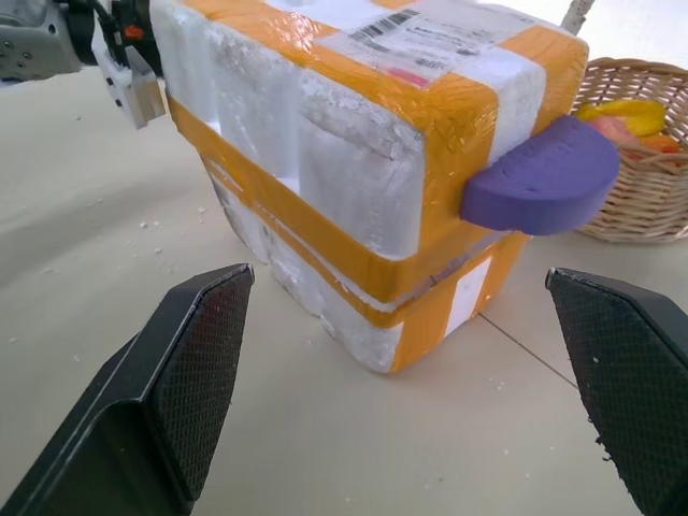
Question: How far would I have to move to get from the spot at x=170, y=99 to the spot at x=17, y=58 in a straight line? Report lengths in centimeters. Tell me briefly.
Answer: ~12.6 cm

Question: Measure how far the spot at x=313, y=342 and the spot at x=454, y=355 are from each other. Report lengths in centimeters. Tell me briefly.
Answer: Straight line: 11.4 cm.

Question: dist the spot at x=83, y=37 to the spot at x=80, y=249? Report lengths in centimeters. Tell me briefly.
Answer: Approximately 20.8 cm.

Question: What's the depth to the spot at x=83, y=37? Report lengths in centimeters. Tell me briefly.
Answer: 31.0 cm, roughly.

